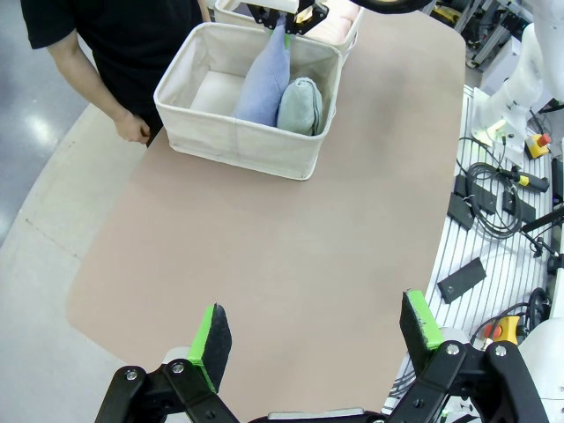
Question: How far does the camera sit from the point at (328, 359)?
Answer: 49.4 cm

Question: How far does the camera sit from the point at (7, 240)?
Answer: 128.4 cm

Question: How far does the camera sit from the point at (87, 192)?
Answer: 142.1 cm

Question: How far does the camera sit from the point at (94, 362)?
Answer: 118.3 cm

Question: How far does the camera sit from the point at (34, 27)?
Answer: 39.9 cm

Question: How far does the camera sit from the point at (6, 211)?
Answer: 134.1 cm

